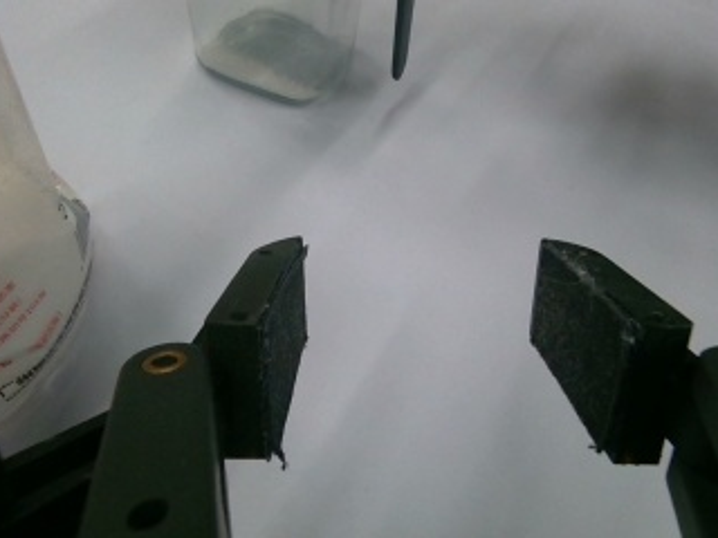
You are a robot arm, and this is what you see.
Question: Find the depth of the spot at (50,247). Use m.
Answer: The spot at (50,247) lies at roughly 0.128 m from the camera.

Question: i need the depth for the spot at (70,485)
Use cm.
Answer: The range from the camera to the spot at (70,485) is 6.6 cm.

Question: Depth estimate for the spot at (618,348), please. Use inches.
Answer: The range from the camera to the spot at (618,348) is 2.9 in.

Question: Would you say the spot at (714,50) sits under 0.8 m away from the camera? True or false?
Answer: true

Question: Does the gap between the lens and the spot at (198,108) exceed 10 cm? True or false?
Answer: true

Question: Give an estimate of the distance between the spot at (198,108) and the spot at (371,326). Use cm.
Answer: distance from the spot at (198,108) to the spot at (371,326) is roughly 14.1 cm

